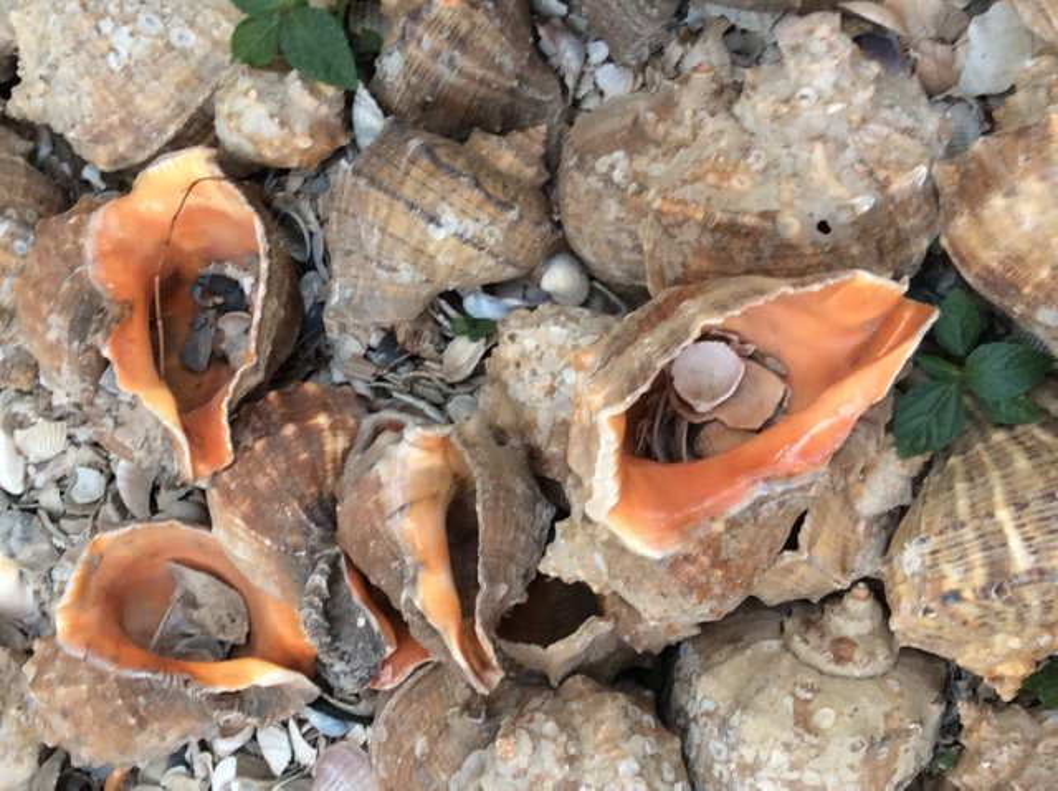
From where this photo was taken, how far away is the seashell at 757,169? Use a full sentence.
Looking through the camera, the seashell at 757,169 is about 44.7 cm away.
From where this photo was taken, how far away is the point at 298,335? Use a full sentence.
Looking through the camera, the point at 298,335 is about 54.1 cm away.
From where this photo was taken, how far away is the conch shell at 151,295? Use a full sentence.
Looking through the camera, the conch shell at 151,295 is about 53.6 cm away.
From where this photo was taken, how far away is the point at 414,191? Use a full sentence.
Looking through the camera, the point at 414,191 is about 48.7 cm away.
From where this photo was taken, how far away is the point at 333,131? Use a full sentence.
Looking through the camera, the point at 333,131 is about 51.2 cm away.
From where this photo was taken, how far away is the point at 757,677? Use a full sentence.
Looking through the camera, the point at 757,677 is about 49.7 cm away.
